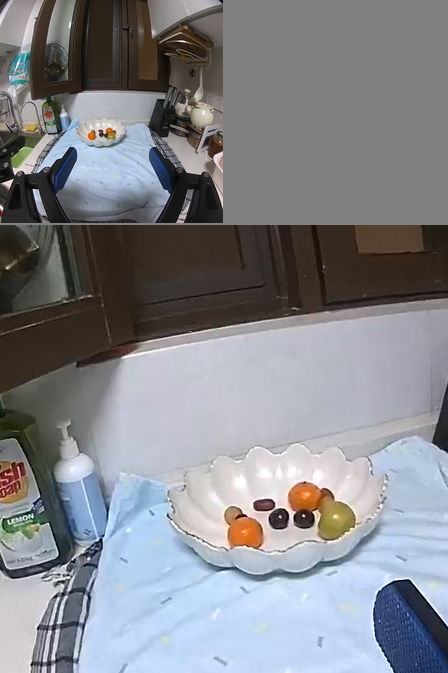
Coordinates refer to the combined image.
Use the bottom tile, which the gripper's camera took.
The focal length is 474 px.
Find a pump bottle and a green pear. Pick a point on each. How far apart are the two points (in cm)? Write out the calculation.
Pump bottle: pixel (79, 487), depth ≈ 63.2 cm
Green pear: pixel (337, 520), depth ≈ 54.2 cm
Offset across the image ≈ 32.7 cm
Depth offset = 63.2 - 54.2 = 9.0 cm
Distance = √(offset across the image² + depth offset²) = √(32.7² + 9.0²) = 33.9 cm
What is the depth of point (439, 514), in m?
0.57
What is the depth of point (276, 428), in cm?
73.6
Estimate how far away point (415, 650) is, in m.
0.09
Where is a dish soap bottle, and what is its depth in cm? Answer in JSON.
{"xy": [12, 503], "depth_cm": 57.9}
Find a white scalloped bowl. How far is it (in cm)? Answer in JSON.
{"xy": [347, 476], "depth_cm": 63.9}
